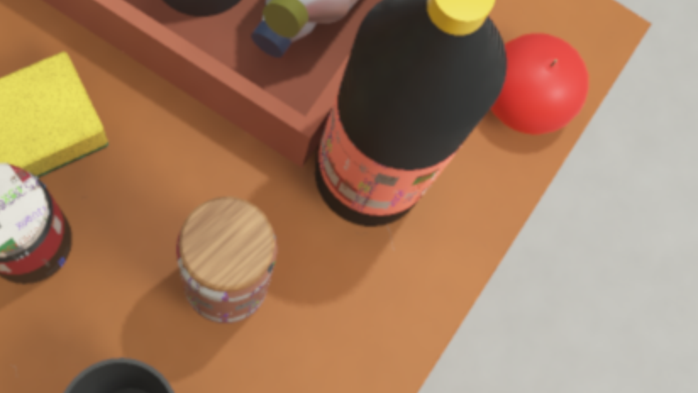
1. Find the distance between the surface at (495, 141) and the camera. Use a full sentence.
Relative to the camera, the surface at (495, 141) sits at a depth of 30.6 inches.
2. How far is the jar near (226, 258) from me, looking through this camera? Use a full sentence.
From the viewpoint of this photo, the jar near (226, 258) is 22.7 inches away.
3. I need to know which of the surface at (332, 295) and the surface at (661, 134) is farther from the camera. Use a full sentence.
In this photo, of the surface at (332, 295) and the surface at (661, 134), the more distant one is the surface at (661, 134).
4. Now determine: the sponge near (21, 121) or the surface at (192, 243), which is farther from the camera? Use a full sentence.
From the camera's viewpoint, the farther of the sponge near (21, 121) and the surface at (192, 243) is the sponge near (21, 121).
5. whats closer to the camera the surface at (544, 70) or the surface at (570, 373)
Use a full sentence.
Between the surface at (544, 70) and the surface at (570, 373), the one closer to the camera is the surface at (544, 70).
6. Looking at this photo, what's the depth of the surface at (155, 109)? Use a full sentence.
The surface at (155, 109) has a depth from the camera of 29.4 inches.
